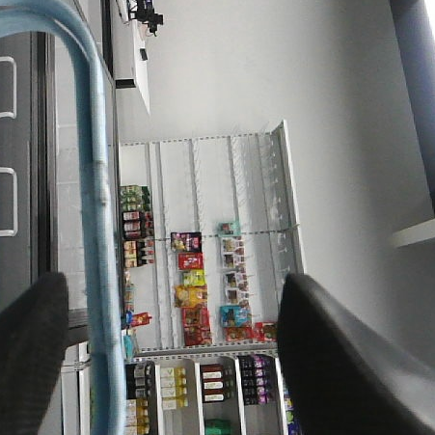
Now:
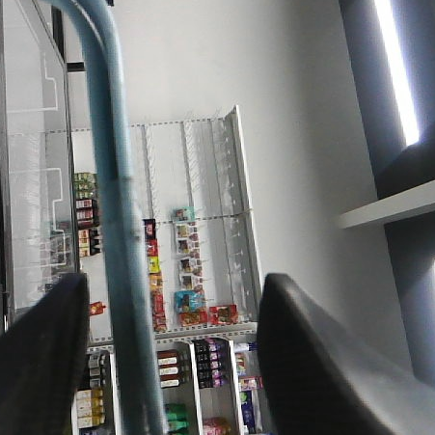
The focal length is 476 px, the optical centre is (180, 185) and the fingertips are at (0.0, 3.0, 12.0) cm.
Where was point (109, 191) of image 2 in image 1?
[87, 171]
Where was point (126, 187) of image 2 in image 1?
[98, 169]
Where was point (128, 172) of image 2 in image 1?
[99, 157]
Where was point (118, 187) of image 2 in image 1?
[92, 168]
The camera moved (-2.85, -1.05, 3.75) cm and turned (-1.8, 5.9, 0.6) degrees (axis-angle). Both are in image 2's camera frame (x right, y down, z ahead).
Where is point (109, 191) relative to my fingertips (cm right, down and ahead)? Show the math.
Same point in image 1: (87, 171)
Lens distortion: small
Corrected for the turn = (87, 171) rotated by (1.8, -5.9, -0.6) degrees = (34, 157)
Shift in x = 34 - 109 = -75 px
Pixels from centre = 34 - 180 = -146 px
Depth = (focal length * move right - pixels from centre * move ahead) / shift = (476 * (-2.85) - (-146) * 3.75) / (-75) = (-1356.6 - (-547.5)) / (-75) = -809.1 / (-75) = 10.8 cm
Right of the camera = (x - centre x) * depth / focal length = (109 - 180) * 10.8 / 476 = -1.6 cm
Down from the camera = (y - centre y) * depth / focal length = (191 - 185) * 10.8 / 476 = 0.1 cm
Offset = (right, down, depth) - fingertips = (-1.6, 0.1, 10.8) - (0.0, 3.0, 12.0) = (-1.6, -2.9, -1.2) cm
Between the fingers? no
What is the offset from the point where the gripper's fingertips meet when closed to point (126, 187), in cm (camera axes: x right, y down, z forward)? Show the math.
Same point in image 1: (98, 169)
Lens distortion: small
Corrected for the turn = (98, 169) rotated by (1.8, -5.9, -0.6) degrees = (46, 155)
Shift in x = 46 - 126 = -80 px
Pixels from centre = 46 - 180 = -134 px
Depth = (focal length * move right - pixels from centre * move ahead) / shift = (476 * (-2.85) - (-134) * 3.75) / (-80) = (-1356.6 - (-502.5)) / (-80) = -854.1 / (-80) = 10.7 cm
Right of the camera = (x - centre x) * depth / focal length = (126 - 180) * 10.7 / 476 = -1.2 cm
Down from the camera = (y - centre y) * depth / focal length = (187 - 185) * 10.7 / 476 = 0.0 cm
Offset = (right, down, depth) - fingertips = (-1.2, 0.0, 10.7) - (0.0, 3.0, 12.0) = (-1.2, -3.0, -1.3) cm
Between the fingers? no
